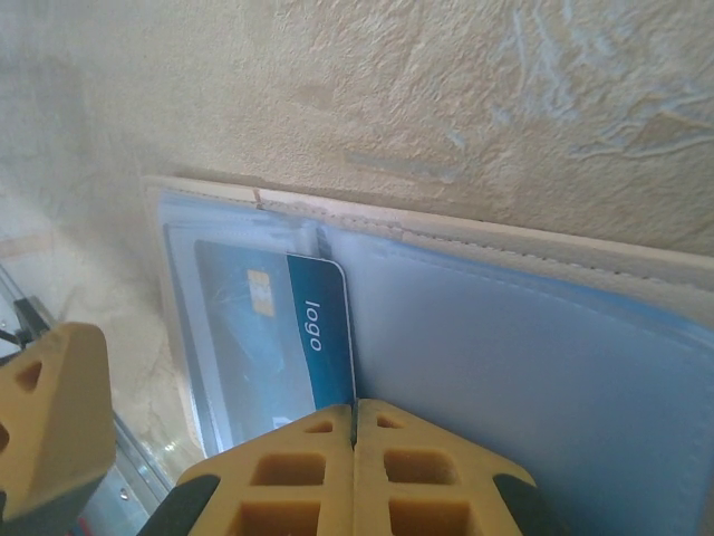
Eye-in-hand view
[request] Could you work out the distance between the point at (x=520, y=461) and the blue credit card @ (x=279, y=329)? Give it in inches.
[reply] 2.4 in
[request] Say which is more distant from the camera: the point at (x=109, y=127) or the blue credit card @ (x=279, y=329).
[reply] the point at (x=109, y=127)
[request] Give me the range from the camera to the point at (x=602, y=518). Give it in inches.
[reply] 2.5 in
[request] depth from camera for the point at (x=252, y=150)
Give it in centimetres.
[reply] 10.5 cm
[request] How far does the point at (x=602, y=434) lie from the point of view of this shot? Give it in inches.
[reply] 2.4 in
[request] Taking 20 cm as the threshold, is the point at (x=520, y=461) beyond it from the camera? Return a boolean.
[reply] false
